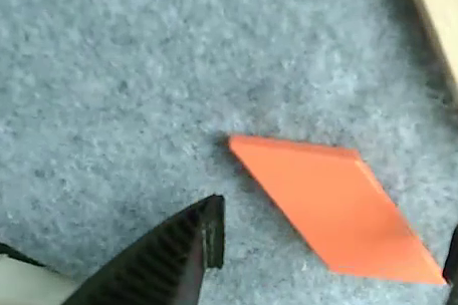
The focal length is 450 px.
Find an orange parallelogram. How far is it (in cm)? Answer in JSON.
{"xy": [332, 204], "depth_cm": 11.8}
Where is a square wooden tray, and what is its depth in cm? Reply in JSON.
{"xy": [433, 14], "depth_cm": 10.3}
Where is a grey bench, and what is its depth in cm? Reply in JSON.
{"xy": [123, 32], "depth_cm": 11.0}
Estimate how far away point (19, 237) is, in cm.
13.1
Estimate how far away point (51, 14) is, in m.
0.11
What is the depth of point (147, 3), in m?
0.11
